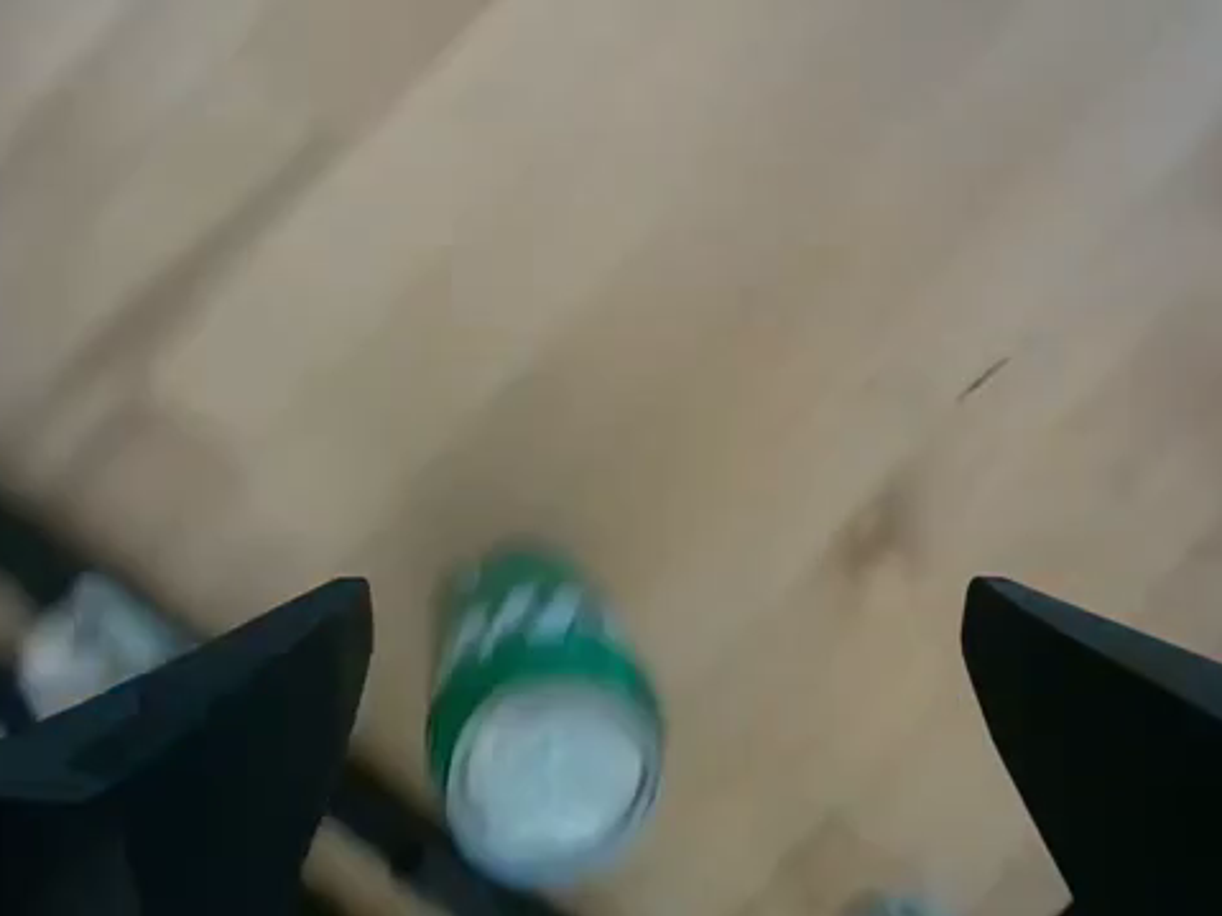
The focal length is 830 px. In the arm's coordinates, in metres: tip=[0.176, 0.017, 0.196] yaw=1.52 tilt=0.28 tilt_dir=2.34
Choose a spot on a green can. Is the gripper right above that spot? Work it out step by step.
Green can: at (542, 718)
Spot straight below the gripper: (503, 440)
Error right in the picture ≈ -0.004 m
Error up in the picture ≈ -0.053 m
Picture right, in the arm's axes = (cos(yaw), sin(yaw)) = (cos(1.52), sin(1.52)) = (0.051, 0.999)
Picture up, in the arm's axes = (-sin(yaw), cos(yaw)) = (-0.999, 0.051)
Move = error right × picture right + error up × picture up = -0.004 × (0.051, 0.999) + (-0.053) × (-0.999, 0.051) = (0.053, -0.007) m
New position = tip + move = (0.176, 0.017) + (0.053, -0.007) = (0.229, 0.010) m
Length of the move = √(0.053² + (-0.007)²) = 0.053 m
Lined up (within 0.02 m)? 0.053 ≥ 0.02, so no
